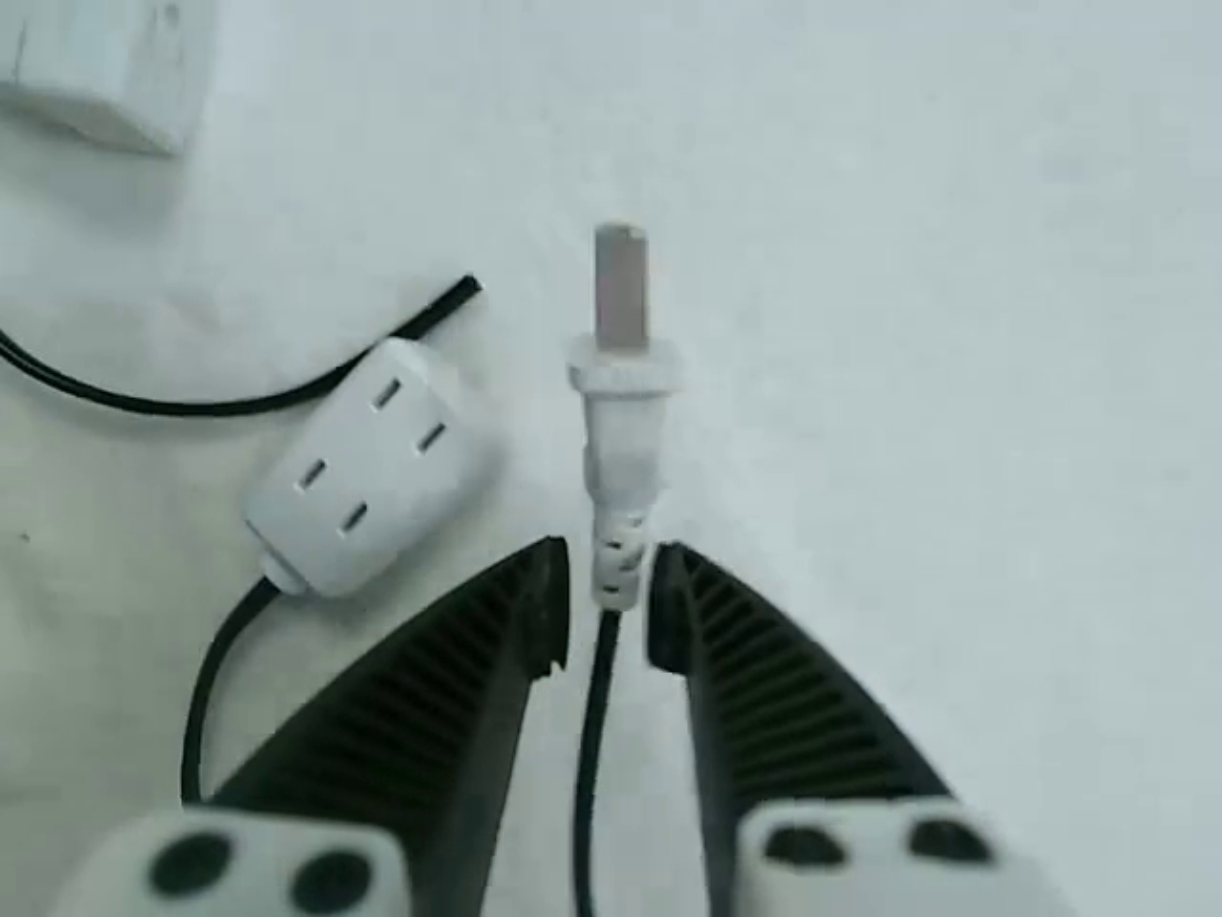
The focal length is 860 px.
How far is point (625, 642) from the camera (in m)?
0.177
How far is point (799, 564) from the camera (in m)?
0.173
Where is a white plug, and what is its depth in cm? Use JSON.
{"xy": [384, 463], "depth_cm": 16.0}
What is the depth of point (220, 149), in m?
0.184
